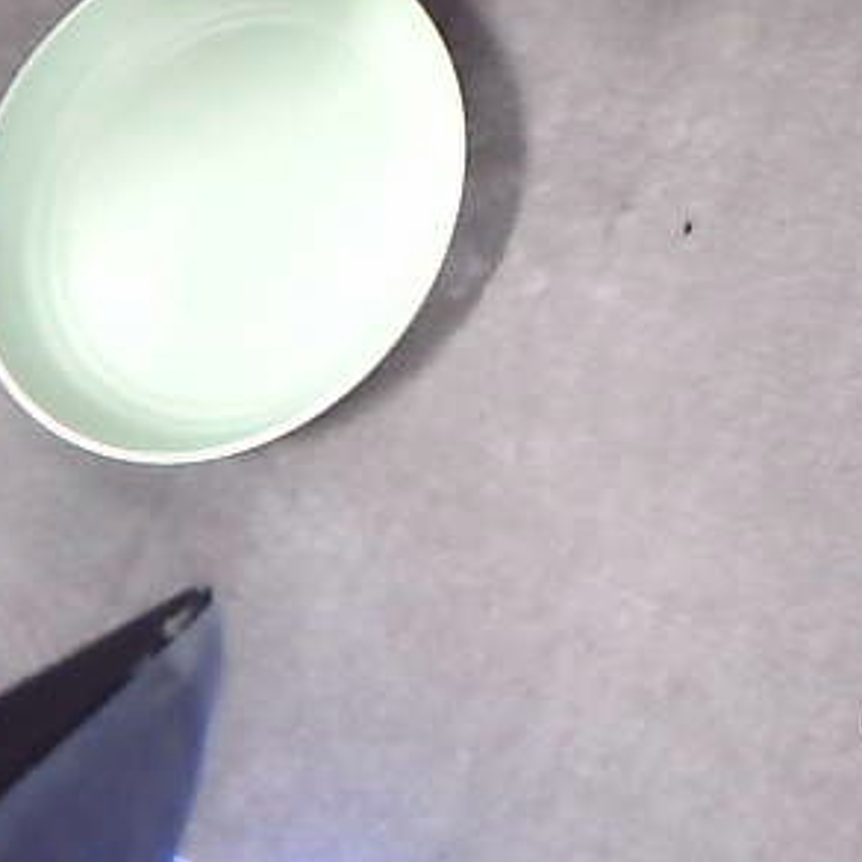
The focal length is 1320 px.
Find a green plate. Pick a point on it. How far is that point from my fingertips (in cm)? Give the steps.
Where the fingertips would meet: pixel (596, 622), depth ≈ 13.4 cm
Green plate: pixel (216, 180), depth ≈ 49.6 cm
Ahead = object depth − fingertip depth = 49.6 − 13.4 = 36.2 cm
Right of the fingertips ≈ -14.2 cm
Down from the fingertips ≈ -9.5 cm
Distance = √(ahead² + right² + down²) = √(36.2² + (-14.2)² + (-9.5)²) = 40.0 cm
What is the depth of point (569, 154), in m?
0.46
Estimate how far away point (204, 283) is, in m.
0.49
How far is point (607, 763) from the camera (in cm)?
40.4
